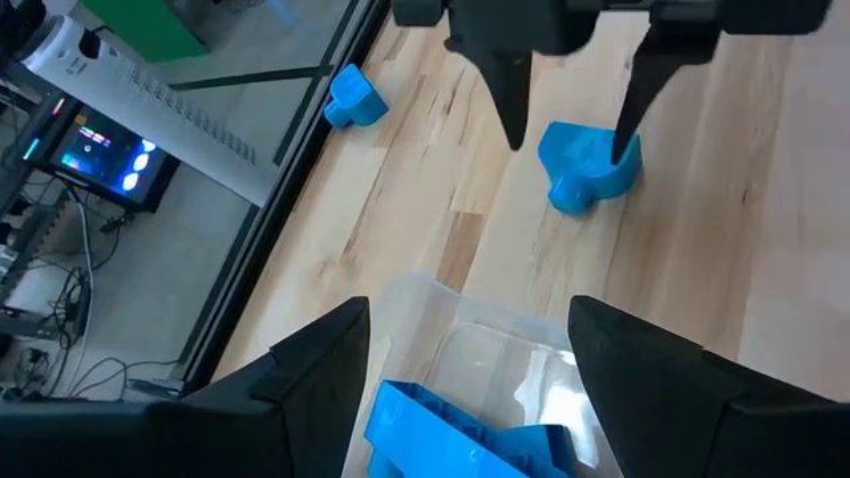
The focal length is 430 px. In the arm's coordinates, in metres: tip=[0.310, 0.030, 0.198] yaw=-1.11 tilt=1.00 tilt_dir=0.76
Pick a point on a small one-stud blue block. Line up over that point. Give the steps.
Small one-stud blue block: at (574, 150)
Spot straight below the gripper: (584, 435)
Gap right in the picture ≈ 0.034 m (measured in the arm's xy plane; from this camera angle, the point appears left of the landing spot)
Gap up in the picture ≈ 0.170 m
Picture right, in the arm's axes = (cos(yaw), sin(yaw)) = (cos(-1.11), sin(-1.11)) = (0.445, -0.896)
Picture up, in the arm's axes = (-sin(yaw), cos(yaw)) = (0.896, 0.445)
Move = gap right · picture right + gap up · picture up = 0.034 · (0.445, -0.896) + 0.170 · (0.896, 0.445) = (0.167, 0.045) m
Goal = tip + move = (0.310, 0.030) + (0.167, 0.045) = (0.477, 0.075) m
Distance to move = √(0.167² + 0.045²) = 0.173 m
Already lined up (within 0.02 m)? 0.173 ≥ 0.02, so no
